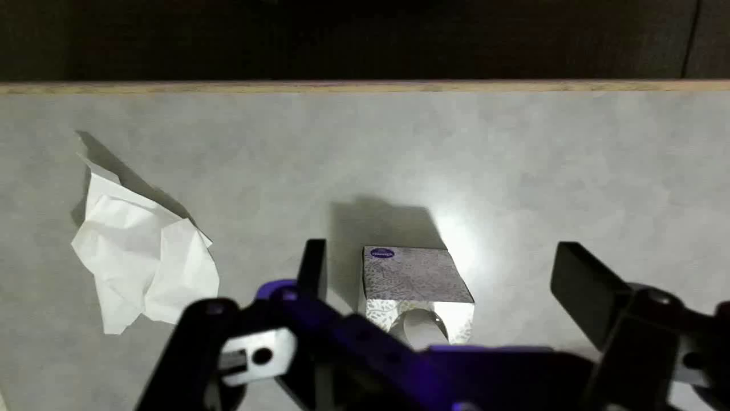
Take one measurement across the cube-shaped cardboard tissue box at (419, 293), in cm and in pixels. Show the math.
Real size ≈ 11.8 cm
Edges: (361, 289), (472, 298)
Size in the image = √((472 − 361)² + (298 − 289)²) = 111 px
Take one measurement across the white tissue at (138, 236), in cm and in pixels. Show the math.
Real size ≈ 20.0 cm
Edges: (115, 174), (171, 322)
Size in the image = √((171 − 115)² + (322 − 174)²) = 158 px
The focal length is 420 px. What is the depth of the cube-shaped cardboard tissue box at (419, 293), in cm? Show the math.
Distance = focal length × real size ÷ size in the image = 420 × 11.8 ÷ 111 = 44.6 cm
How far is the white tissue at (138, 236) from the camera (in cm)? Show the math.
Distance = focal length × real size ÷ size in the image = 420 × 20.0 ÷ 158 = 53.2 cm
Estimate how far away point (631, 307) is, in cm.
11.0
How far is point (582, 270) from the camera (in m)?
0.139
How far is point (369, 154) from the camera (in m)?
0.515
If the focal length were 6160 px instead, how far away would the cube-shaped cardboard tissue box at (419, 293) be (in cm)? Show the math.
Distance = focal length × real size ÷ size in the image = 6160 × 11.8 ÷ 111 = 654.8 cm
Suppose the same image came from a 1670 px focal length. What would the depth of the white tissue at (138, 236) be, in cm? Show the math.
Distance = focal length × real size ÷ size in the image = 1670 × 20.0 ÷ 158 = 211.4 cm
